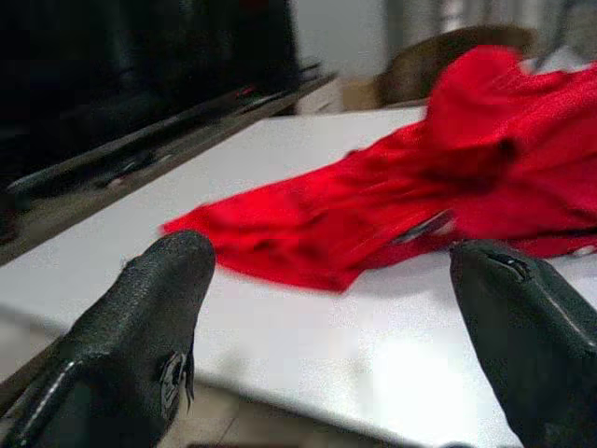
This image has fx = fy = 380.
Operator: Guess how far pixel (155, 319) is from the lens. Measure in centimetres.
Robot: Its depth is about 6.7 centimetres.
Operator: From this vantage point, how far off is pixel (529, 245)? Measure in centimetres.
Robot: The camera is 31.2 centimetres from pixel (529, 245).
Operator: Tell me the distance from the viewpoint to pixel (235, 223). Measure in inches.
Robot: Roughly 17.0 inches from the viewpoint.
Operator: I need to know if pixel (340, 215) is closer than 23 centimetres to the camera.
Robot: No.
